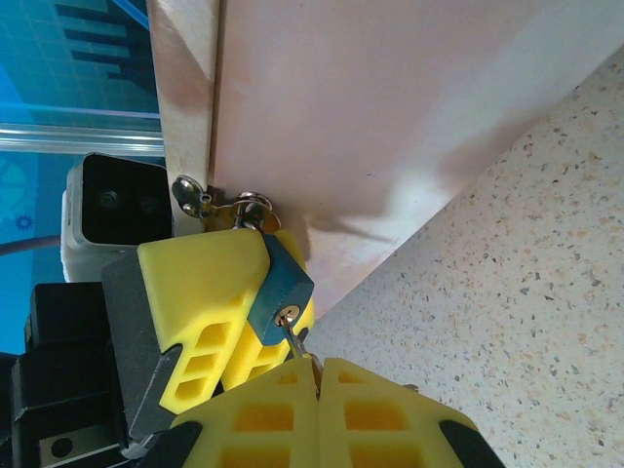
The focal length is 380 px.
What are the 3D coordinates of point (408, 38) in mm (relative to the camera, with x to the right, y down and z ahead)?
(17, -37, 70)

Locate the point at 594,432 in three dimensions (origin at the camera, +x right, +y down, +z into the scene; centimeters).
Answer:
(10.6, 7.3, 14.2)

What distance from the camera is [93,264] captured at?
168 millimetres

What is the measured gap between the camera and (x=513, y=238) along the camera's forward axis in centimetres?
17.4

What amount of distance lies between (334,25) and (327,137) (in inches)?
1.13

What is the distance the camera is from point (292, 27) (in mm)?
70

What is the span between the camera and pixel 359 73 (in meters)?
0.078

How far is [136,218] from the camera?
175 mm

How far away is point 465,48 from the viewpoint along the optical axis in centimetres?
7.0

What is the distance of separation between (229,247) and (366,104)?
56 millimetres

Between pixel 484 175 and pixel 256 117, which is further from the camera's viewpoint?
pixel 484 175

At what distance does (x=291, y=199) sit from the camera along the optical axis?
4.69 inches

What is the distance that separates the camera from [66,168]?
30.96 inches

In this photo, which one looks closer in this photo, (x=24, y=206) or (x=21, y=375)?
(x=21, y=375)

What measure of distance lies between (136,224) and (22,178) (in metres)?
0.775

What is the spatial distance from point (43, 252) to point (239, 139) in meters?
0.813

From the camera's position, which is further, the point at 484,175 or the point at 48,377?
the point at 484,175

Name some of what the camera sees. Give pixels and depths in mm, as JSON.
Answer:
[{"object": "padlock", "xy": [280, 285], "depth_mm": 106}, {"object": "key", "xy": [295, 339], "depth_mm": 112}]
